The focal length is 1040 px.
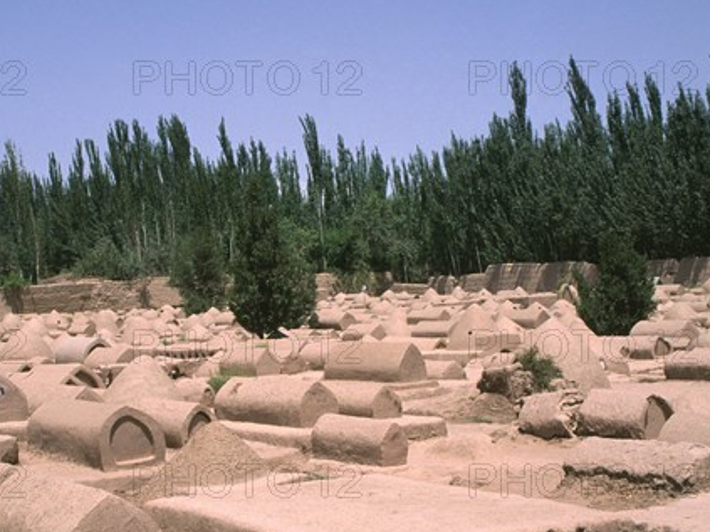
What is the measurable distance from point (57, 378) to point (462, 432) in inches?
178

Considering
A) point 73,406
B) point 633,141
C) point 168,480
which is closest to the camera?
point 168,480

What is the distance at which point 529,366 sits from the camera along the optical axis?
1131 cm

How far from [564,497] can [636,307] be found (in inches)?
441

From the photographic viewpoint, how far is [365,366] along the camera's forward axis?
38.9 feet

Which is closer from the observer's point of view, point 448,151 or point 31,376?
point 31,376

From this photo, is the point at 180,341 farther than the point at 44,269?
No

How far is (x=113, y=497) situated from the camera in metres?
4.86

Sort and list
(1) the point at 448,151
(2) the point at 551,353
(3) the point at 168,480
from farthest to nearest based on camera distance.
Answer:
(1) the point at 448,151 > (2) the point at 551,353 > (3) the point at 168,480

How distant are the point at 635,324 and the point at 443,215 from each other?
26.7 m

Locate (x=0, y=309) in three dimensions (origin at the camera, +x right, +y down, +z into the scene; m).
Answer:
(-13.57, 1.68, 39.38)

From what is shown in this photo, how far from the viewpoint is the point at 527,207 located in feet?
129

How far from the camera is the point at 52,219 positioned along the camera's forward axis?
50.1 meters

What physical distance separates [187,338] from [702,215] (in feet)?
66.5

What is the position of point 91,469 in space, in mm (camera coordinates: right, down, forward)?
(-2152, 1660, 8442)

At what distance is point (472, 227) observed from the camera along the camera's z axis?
1680 inches

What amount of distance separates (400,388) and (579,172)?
27599 mm

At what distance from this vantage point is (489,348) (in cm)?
1578

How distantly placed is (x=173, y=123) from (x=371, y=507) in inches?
1802

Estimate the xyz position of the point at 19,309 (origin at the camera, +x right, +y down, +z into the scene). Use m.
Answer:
(-12.80, 1.67, 39.24)

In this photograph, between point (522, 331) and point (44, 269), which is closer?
point (522, 331)

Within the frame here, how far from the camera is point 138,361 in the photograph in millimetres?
11701

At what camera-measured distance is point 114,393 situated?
1088 centimetres
